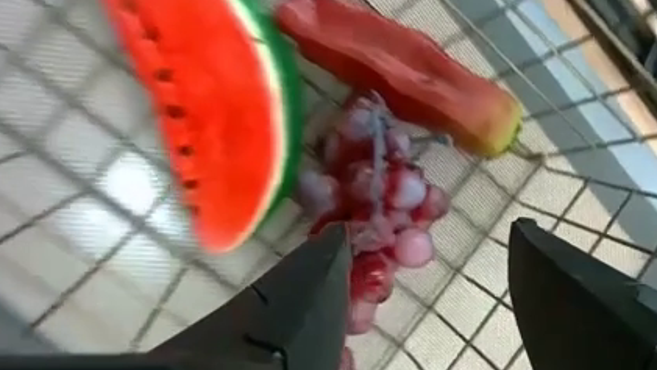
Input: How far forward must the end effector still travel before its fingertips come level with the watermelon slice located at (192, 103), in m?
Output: 0.122 m
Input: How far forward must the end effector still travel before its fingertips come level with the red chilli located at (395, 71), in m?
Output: 0.139 m
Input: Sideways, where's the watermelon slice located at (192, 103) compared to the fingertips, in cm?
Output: 9.8 cm to the left
